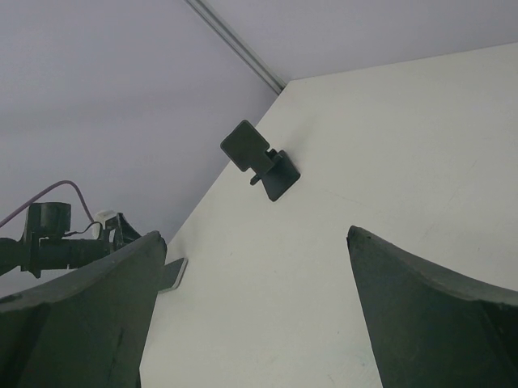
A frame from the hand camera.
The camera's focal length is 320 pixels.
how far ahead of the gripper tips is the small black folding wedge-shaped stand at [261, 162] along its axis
31.3 centimetres
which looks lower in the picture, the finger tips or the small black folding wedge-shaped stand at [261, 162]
the finger tips
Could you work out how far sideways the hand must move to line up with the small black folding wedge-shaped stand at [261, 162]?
right 0.3 centimetres
